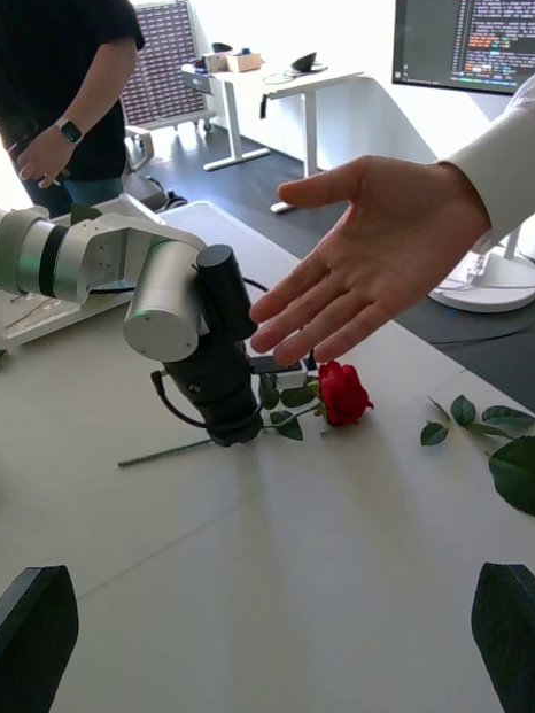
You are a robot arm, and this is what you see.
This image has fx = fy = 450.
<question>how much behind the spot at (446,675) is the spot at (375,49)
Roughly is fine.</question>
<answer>2.03 m behind.</answer>
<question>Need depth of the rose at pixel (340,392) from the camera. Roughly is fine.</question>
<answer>Estimated at 0.57 m.</answer>
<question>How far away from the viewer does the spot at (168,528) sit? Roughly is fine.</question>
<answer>Depth: 0.52 m.</answer>
